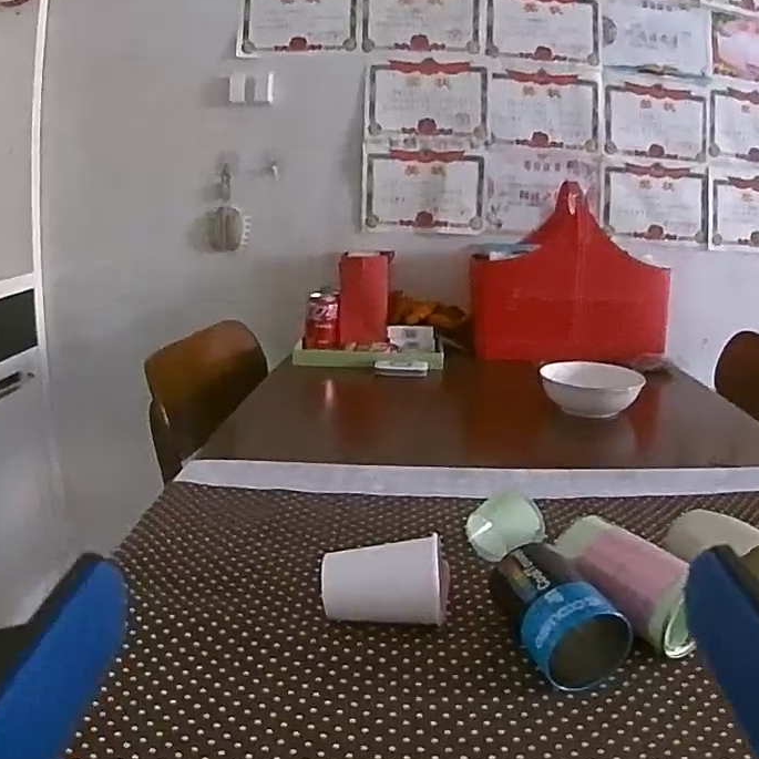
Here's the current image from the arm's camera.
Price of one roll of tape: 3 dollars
What's the depth to the white cup at [383, 581]? Round it. Say it as you would aloud.
=> forty-nine centimetres
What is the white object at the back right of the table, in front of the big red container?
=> A white bowl
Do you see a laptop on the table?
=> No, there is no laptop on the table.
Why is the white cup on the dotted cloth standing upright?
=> It isn't; it's lying on its side.
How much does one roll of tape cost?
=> 3 dollars
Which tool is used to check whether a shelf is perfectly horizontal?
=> A spirit level
